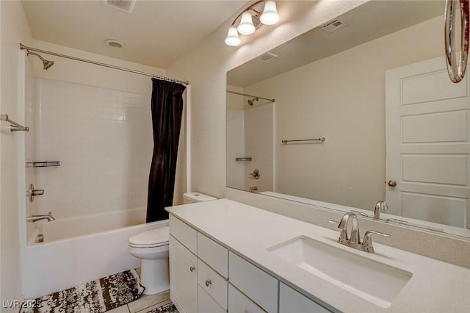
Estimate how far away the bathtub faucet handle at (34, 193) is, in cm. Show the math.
Edges: (38, 188), (31, 202)
Actual span ≈ 14.3 cm
Apparent span = √((38 − 31)² + (202 − 188)²) = 16 px
Focal length ≈ 210 px
Depth = focal length × actual span ÷ apparent span = 210 × 14.3 ÷ 16 = 187.7 cm
